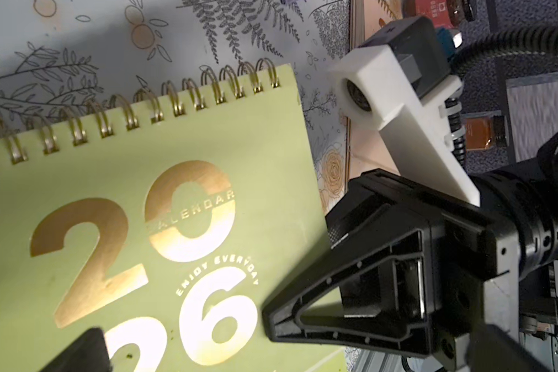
**Question:** If the gripper were to line up with the yellow-green calendar at (132, 219), would it shift left or right? Format: JSON
**Answer:** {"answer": "left"}

**Question:** Along the gripper's axis, how far is the yellow-green calendar at (132, 219) ahead of the jaws, in cm? Roughly is fine. Format: JSON
**Answer:** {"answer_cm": 4}

